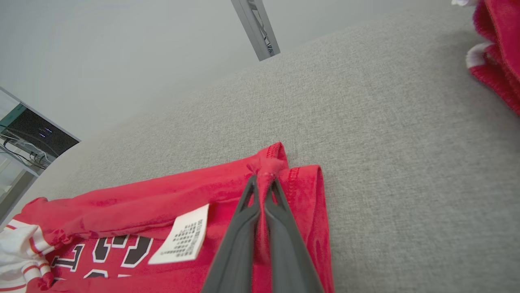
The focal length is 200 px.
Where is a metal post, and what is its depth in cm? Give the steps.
Position in the image: (256, 29)
Edges: (246, 31), (269, 20)
Apparent size = sqrt((269 - 246)^2 + (31 - 20)^2) = 25 px
True size ≈ 6.6 cm
Depth = focal length * true size / apparent size = 200 * 6.6 / 25 = 52.8 cm
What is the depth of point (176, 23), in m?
0.542
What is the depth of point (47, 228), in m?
0.198
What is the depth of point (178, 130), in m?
0.287
